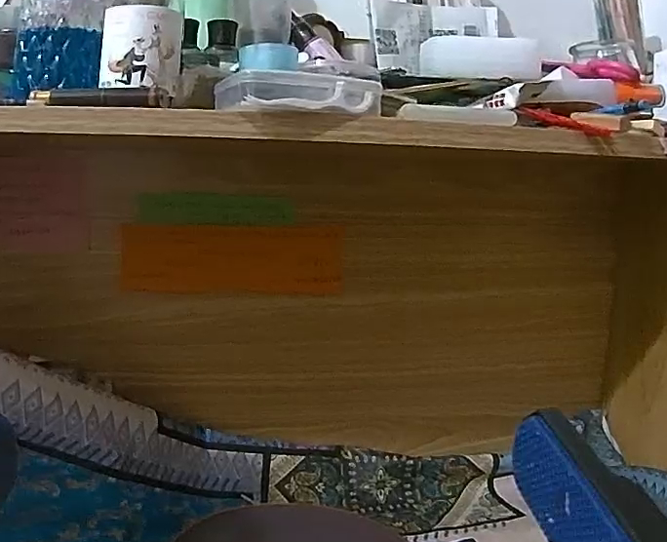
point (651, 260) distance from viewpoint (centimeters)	56.1
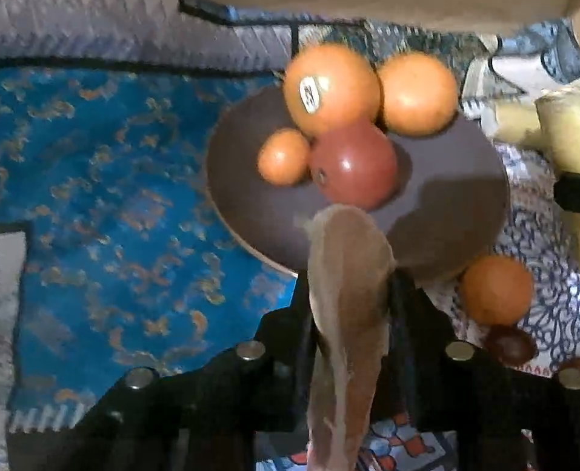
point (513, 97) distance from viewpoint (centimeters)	31.3
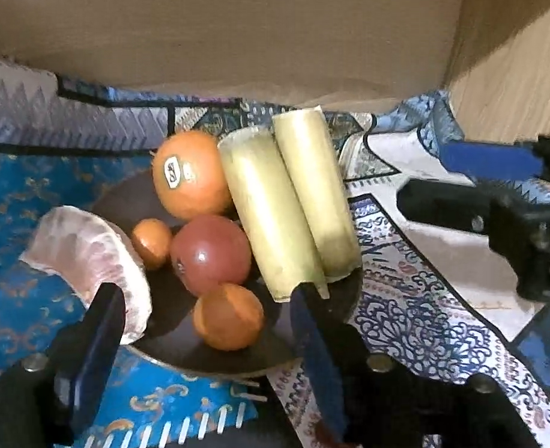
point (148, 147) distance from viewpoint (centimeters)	32.1
